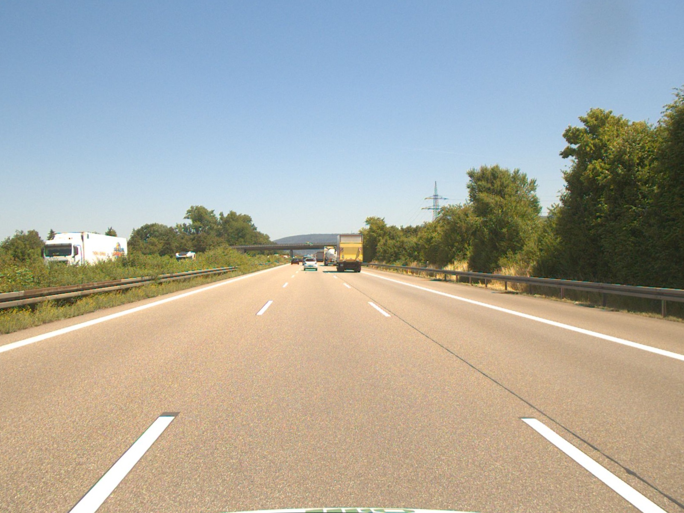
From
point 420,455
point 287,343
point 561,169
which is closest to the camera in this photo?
point 420,455

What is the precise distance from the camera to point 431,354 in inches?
437

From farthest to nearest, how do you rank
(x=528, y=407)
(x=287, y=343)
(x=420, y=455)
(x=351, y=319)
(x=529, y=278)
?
1. (x=529, y=278)
2. (x=351, y=319)
3. (x=287, y=343)
4. (x=528, y=407)
5. (x=420, y=455)

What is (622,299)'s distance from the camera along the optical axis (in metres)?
26.3

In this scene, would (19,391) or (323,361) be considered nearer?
(19,391)

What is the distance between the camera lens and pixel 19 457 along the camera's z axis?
5.22 metres

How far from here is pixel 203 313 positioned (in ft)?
61.2

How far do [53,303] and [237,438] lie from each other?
495 inches

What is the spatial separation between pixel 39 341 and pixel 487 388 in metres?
8.16

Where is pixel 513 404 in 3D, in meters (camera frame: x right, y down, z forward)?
(1.81, 1.49, 7.36)

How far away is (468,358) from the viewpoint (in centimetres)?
1074

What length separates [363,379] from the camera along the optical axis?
8804 mm

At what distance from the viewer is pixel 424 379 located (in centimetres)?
888

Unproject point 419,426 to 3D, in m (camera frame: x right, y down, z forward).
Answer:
(0.71, 1.49, 6.37)

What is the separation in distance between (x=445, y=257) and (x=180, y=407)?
196 ft

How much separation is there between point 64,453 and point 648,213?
25.2 m

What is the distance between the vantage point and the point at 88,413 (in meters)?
6.69

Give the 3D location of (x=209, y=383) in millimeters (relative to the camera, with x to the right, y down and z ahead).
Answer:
(-1620, 1484, 8413)

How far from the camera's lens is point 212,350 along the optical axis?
11.3 m

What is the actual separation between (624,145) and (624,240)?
148 inches

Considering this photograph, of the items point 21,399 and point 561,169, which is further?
point 561,169

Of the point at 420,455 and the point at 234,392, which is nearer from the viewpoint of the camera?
the point at 420,455

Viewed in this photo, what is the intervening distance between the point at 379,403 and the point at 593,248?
26.1 metres
